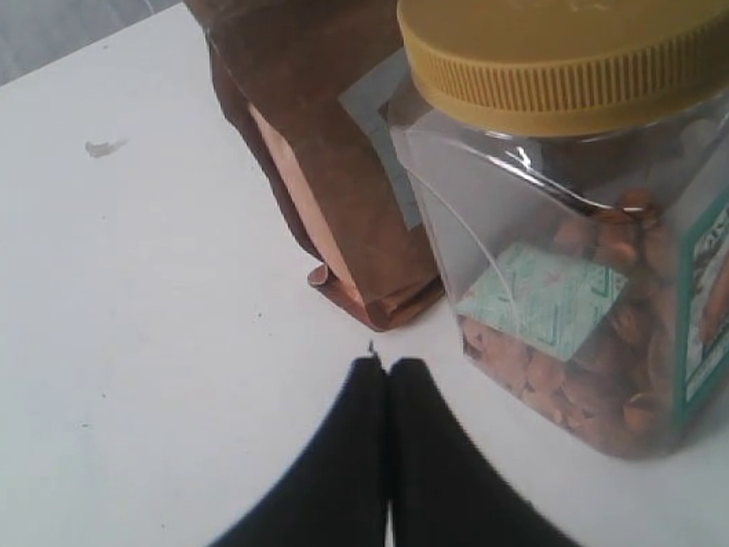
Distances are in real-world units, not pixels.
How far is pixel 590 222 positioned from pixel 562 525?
113 mm

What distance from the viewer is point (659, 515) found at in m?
0.219

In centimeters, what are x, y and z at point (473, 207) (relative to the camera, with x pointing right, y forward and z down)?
(3.1, 19.2, -1.9)

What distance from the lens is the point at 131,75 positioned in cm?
57.7

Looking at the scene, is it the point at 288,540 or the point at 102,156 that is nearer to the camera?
the point at 288,540

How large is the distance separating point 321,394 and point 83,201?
0.253 meters

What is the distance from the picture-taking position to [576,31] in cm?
13.6

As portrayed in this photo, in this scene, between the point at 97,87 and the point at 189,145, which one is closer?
the point at 189,145

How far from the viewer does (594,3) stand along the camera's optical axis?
0.462 ft

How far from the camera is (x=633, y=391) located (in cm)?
20.5

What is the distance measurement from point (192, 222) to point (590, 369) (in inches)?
10.50

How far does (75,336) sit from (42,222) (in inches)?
4.91

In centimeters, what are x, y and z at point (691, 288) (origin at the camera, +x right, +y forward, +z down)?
(8.3, 17.3, 0.4)

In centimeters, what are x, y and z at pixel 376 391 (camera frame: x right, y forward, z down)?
(0.2, 10.3, 1.8)

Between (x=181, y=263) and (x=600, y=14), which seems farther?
(x=181, y=263)

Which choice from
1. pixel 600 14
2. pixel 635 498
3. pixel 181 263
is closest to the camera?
pixel 600 14

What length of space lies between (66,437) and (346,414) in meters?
0.259

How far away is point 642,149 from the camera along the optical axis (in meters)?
0.153

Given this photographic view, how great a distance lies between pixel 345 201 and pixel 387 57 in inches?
2.23

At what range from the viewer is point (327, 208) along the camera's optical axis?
0.256 metres

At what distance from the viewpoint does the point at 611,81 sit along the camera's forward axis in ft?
0.434

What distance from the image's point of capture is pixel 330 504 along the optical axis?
7.5 centimetres

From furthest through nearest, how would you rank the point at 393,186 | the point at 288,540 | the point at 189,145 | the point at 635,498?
the point at 189,145 → the point at 393,186 → the point at 635,498 → the point at 288,540
